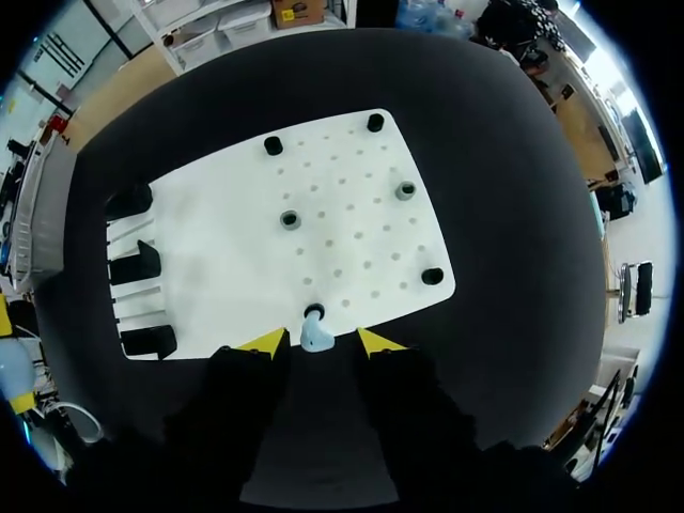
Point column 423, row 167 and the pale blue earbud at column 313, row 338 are 15 cm apart.
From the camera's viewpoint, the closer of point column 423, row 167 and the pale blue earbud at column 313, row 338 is the pale blue earbud at column 313, row 338.
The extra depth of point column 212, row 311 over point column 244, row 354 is 6 cm.
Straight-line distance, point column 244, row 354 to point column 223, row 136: 18 cm.
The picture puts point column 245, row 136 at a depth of 17 cm.
